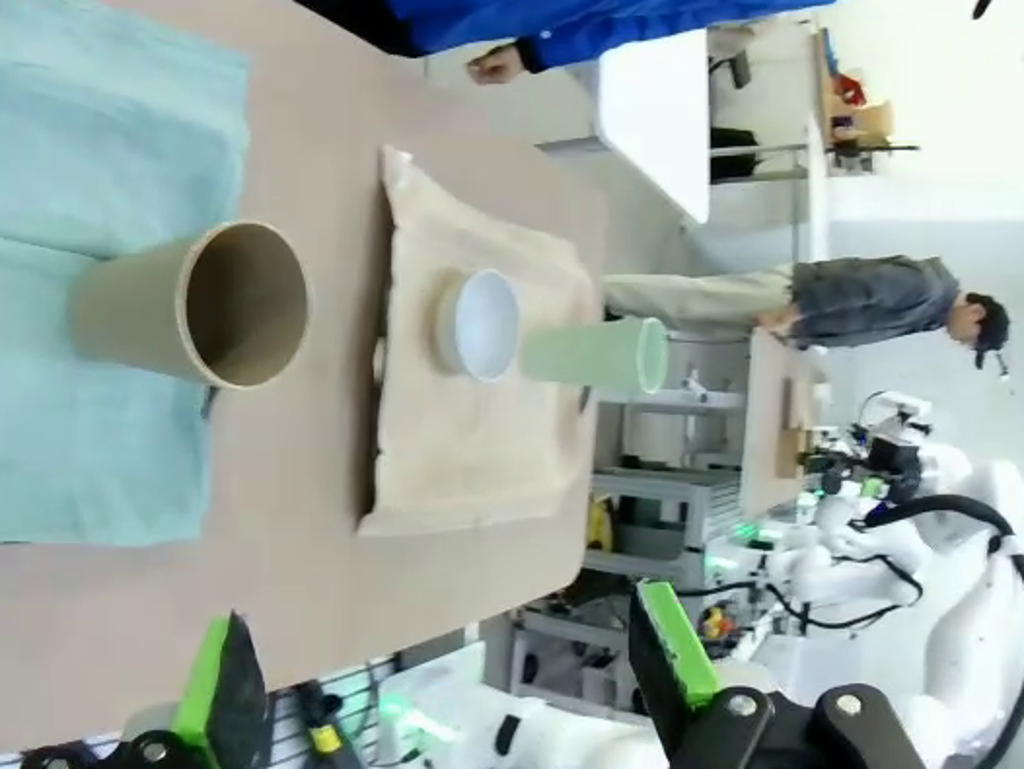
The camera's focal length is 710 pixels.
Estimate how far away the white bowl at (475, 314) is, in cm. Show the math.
Actual size ≈ 10.9 cm
Opposite edges: (476, 273), (476, 378)
Size in the image = 378 - 273 = 105 px
Distance = focal length · actual size / size in the image = 710 · 10.9 / 105 = 73.7 cm
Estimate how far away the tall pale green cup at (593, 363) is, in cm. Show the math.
Actual size ≈ 6.9 cm
Opposite edges: (593, 326), (593, 386)
Size in the image = 386 - 326 = 60 px
Distance = focal length · actual size / size in the image = 710 · 6.9 / 60 = 81.7 cm
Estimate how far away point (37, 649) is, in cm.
37.7
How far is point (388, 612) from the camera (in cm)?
68.1
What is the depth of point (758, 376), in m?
2.116
